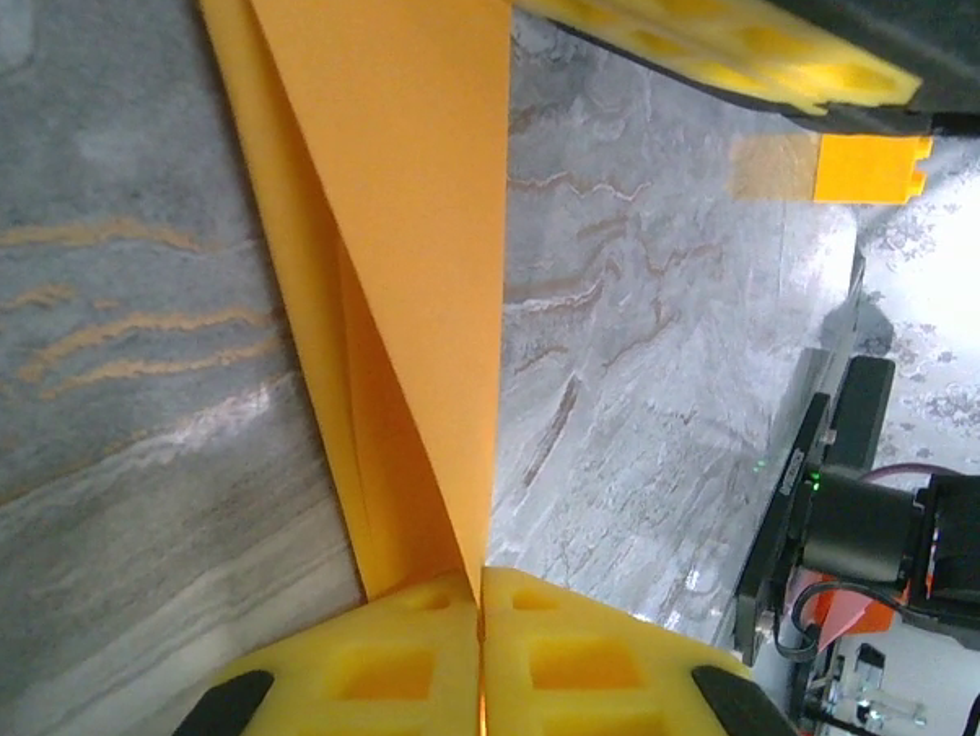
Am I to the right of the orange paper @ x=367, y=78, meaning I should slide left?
yes
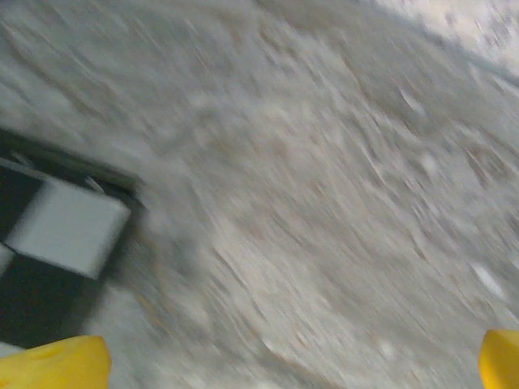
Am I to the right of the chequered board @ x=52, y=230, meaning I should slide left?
yes
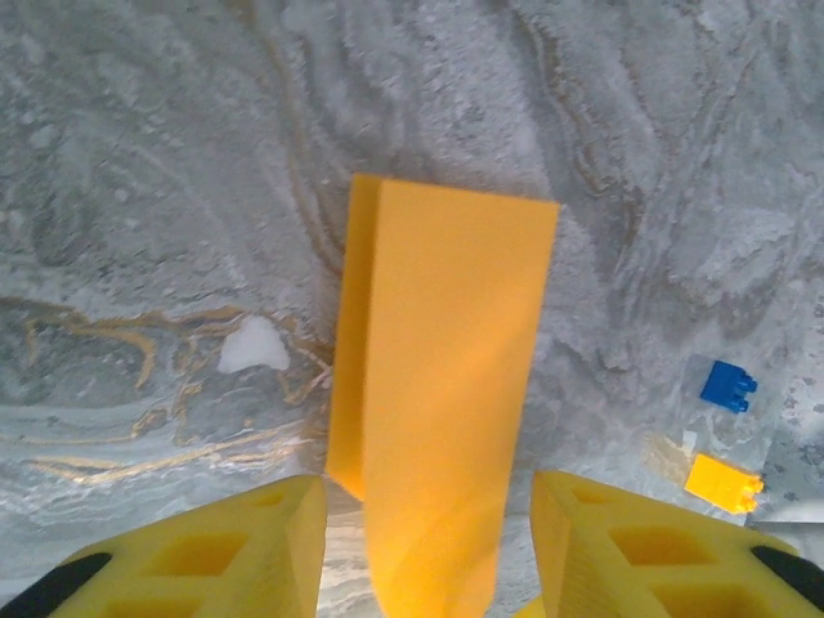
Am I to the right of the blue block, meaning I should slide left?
no
